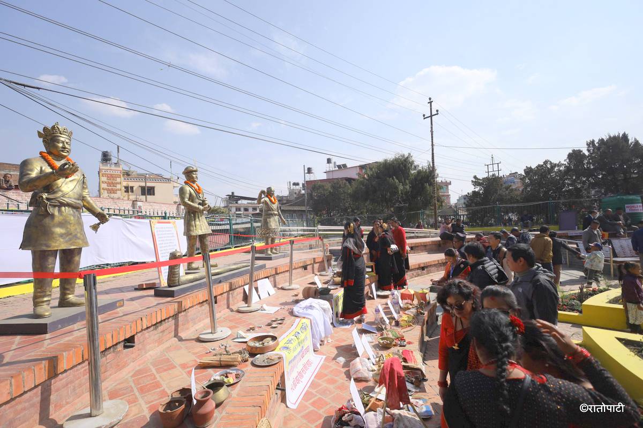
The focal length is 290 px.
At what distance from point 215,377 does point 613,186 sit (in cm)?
3277

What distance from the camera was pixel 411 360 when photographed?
135 inches

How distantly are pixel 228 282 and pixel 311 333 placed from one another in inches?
71.7

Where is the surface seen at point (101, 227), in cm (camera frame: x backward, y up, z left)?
(-656, -30, 504)

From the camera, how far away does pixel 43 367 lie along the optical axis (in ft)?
6.48

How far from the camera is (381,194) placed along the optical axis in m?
28.0

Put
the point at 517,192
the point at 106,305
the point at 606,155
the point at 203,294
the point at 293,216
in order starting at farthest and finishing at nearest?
the point at 293,216 > the point at 517,192 > the point at 606,155 > the point at 203,294 > the point at 106,305

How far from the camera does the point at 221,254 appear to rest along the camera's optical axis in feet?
11.9

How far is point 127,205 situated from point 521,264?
77.3ft

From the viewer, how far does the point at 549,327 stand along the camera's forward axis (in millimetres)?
1654

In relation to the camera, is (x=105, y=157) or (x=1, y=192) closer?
(x=1, y=192)

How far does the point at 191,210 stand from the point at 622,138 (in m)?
33.4

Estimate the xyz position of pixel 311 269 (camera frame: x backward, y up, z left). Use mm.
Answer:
(-7891, -1530, 288)

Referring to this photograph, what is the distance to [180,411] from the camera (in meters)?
2.03

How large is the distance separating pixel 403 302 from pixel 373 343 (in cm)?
185

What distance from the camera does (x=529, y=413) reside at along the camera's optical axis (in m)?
1.27

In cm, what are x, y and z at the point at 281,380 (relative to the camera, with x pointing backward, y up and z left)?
(-288, -167, 41)

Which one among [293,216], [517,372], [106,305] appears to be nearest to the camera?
[517,372]

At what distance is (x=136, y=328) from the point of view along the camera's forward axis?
9.50ft

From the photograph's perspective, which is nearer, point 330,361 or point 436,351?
point 330,361

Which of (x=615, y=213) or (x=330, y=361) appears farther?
(x=615, y=213)

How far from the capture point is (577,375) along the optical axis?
4.90ft

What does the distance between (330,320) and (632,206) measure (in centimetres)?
1709
